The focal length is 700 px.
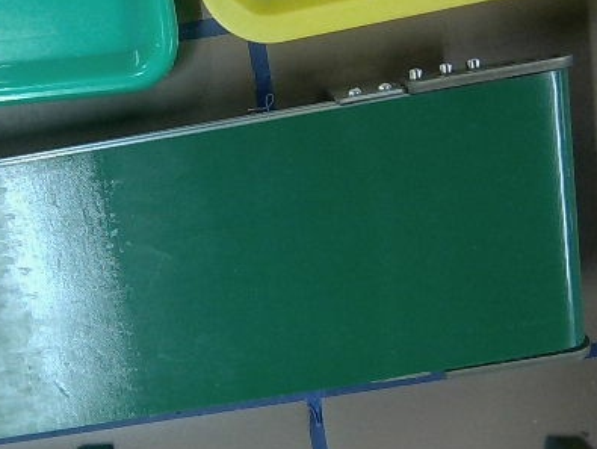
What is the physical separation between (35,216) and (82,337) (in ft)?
0.226

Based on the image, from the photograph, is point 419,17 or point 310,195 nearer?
point 310,195

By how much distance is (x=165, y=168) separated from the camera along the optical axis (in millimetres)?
344

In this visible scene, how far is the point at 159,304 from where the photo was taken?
0.364 metres

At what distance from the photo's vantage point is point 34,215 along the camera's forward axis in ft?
1.143

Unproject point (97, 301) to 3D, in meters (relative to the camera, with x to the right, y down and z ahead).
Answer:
(-0.104, 0.040, 0.363)

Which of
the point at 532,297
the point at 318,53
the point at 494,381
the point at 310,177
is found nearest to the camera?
the point at 310,177

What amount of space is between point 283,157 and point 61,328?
0.484 ft

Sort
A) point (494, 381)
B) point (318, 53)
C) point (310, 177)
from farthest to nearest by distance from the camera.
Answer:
1. point (494, 381)
2. point (318, 53)
3. point (310, 177)

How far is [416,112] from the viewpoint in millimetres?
340

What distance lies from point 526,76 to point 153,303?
0.217m

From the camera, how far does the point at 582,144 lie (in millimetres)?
418

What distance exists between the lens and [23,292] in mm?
360

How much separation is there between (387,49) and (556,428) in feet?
0.903

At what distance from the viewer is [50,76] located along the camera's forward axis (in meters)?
0.378

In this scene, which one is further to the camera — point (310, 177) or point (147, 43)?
point (147, 43)

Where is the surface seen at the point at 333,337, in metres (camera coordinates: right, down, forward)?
(0.018, 0.060, 0.373)

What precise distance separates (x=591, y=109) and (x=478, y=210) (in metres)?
0.115

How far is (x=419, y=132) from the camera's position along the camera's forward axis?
1.124ft

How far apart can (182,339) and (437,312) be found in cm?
13.4

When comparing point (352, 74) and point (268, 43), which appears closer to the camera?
point (268, 43)

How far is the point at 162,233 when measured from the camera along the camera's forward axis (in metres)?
0.353

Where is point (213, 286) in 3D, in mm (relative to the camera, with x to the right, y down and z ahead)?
(-44, 32, 363)
